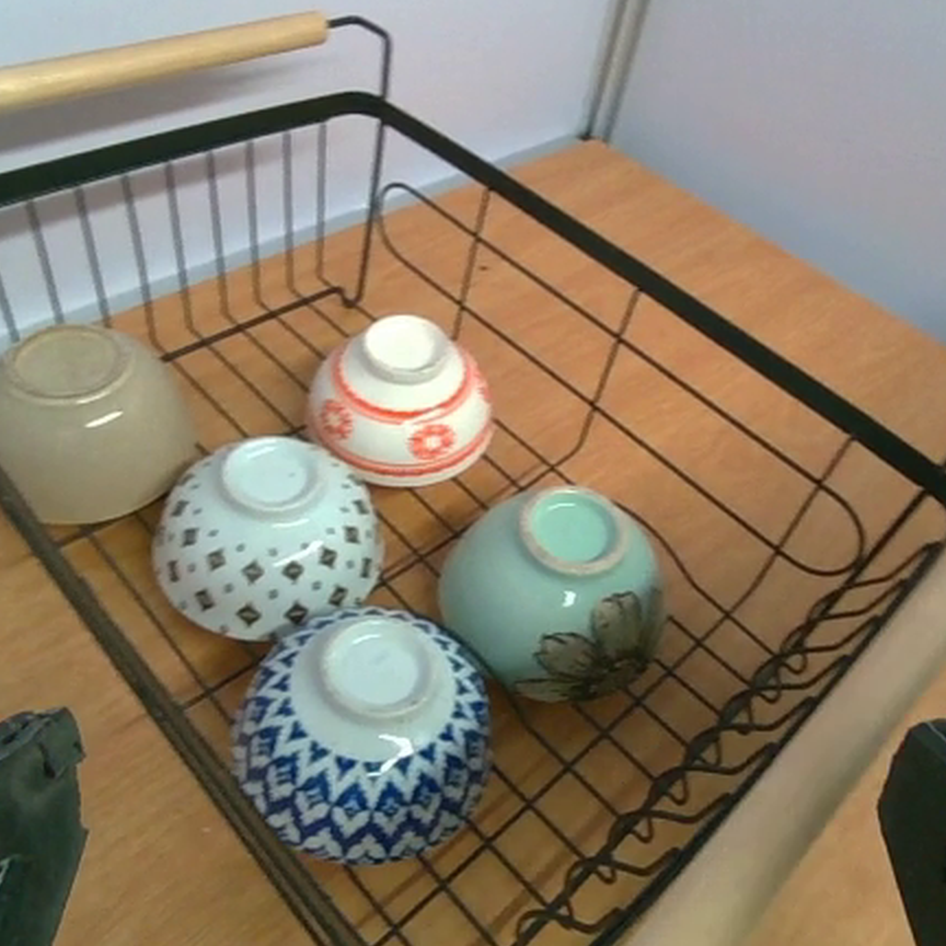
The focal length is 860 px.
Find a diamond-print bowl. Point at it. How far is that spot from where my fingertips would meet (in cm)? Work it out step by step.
Where the fingertips would meet: at (482, 765), depth ≈ 9.5 cm
Diamond-print bowl: at (268, 544), depth ≈ 39.8 cm
Ahead = object depth - fingertip depth = 39.8 - 9.5 = 30.3 cm
Right of the fingertips ≈ -9.8 cm
Down from the fingertips ≈ 0.4 cm
Total distance = √(ahead² + right² + down²) = √(30.3² + (-9.8)² + 0.4²) = 31.8 cm
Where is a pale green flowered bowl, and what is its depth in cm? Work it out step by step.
Position in the image: (550, 587)
Opposite edges: (483, 517), (640, 674)
Size in the image = √((640 - 483)² + (674 - 517)²) = 222 px
Real size ≈ 10.9 cm
Depth = focal length · real size / size in the image = 860 · 10.9 / 222 = 42.2 cm
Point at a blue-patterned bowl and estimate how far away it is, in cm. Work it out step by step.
Position in the image: (360, 747)
Opposite edges: (361, 607), (361, 863)
Size in the image = 863 - 607 = 256 px
Real size ≈ 10.4 cm
Depth = focal length · real size / size in the image = 860 · 10.4 / 256 = 34.9 cm
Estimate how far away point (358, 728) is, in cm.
33.7
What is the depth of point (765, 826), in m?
0.208
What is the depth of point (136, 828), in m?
0.370
